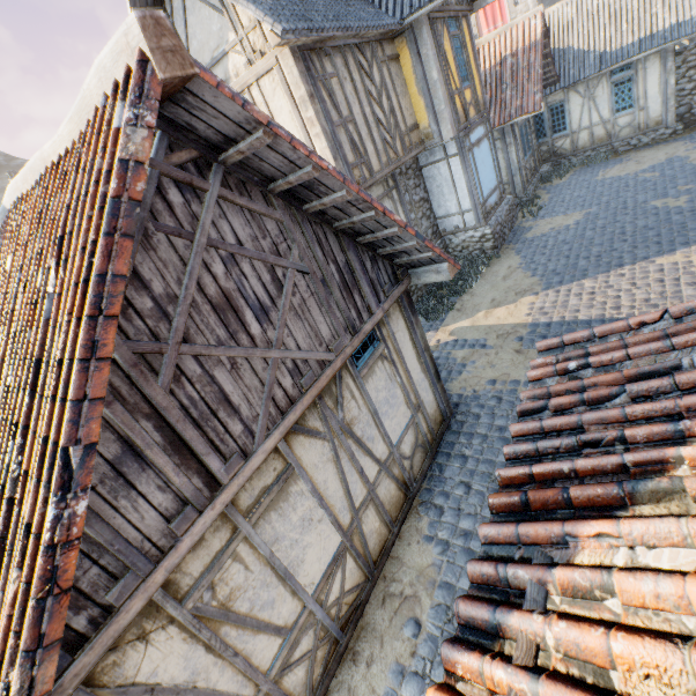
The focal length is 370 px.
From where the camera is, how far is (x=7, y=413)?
273 centimetres

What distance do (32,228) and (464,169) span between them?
11.4m

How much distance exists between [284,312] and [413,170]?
10176 millimetres

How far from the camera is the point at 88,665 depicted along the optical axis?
236cm

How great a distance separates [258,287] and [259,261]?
0.24m

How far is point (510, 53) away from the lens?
549 inches

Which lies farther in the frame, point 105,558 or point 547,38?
point 547,38

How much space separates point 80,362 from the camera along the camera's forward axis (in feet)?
6.14

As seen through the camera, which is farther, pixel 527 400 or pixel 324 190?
pixel 324 190

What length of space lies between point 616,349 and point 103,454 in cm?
348

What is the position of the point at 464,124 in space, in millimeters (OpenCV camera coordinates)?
(3586, -6901, 11229)

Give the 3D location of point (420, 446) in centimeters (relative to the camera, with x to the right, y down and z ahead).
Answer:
(122, 165, 622)

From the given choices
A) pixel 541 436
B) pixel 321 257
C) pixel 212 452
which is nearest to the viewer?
pixel 541 436

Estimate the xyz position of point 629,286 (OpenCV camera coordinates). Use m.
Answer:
(6.34, -1.40, 8.20)

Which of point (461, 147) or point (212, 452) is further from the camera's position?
point (461, 147)

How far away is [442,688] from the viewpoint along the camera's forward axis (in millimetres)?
1525

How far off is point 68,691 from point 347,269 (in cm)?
405

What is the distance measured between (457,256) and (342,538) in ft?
36.3

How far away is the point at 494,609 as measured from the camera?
164 cm

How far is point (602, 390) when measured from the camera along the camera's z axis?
2158mm

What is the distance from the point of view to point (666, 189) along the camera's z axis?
11428 millimetres

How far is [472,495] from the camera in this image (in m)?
5.61

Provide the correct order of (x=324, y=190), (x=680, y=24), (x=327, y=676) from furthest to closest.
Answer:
1. (x=680, y=24)
2. (x=327, y=676)
3. (x=324, y=190)
